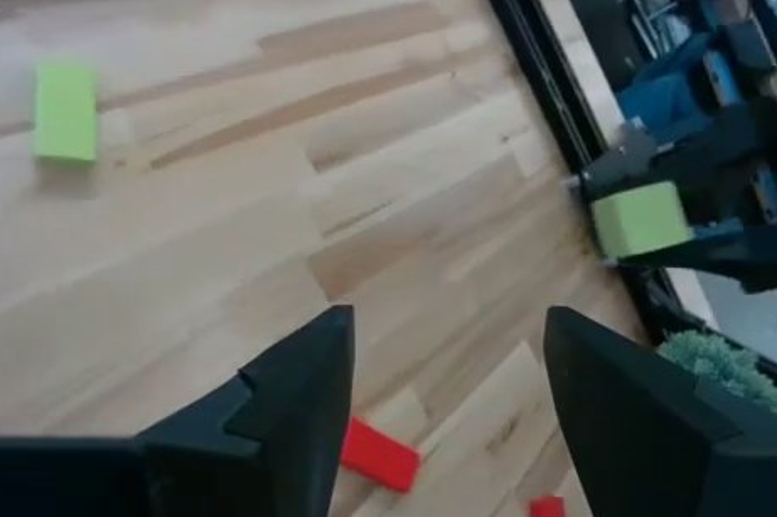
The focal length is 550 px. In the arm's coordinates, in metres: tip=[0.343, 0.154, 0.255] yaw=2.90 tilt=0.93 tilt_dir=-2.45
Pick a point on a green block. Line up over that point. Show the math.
Green block: pixel (66, 125)
Where the gripper would land: (137, 401)
Error right in the image ≈ -0.065 m
Error up in the image ≈ 0.148 m
Image right, in the arm's axes = (cos(yaw), sin(yaw)) = (cos(2.90), sin(2.90)) = (-0.971, 0.239)
Image up, in the arm's axes = (-sin(yaw), cos(yaw)) = (-0.239, -0.971)
Move = error right × image right + error up × image up = -0.065 × (-0.971, 0.239) + 0.148 × (-0.239, -0.971) = (0.028, -0.159) m
Target = tip + move = (0.343, 0.154) + (0.028, -0.159) = (0.371, -0.005) m
Distance to move = √(0.028² + (-0.159)²) = 0.161 m
Lined up before moving (within 0.02 m)? 0.161 ≥ 0.02, so no
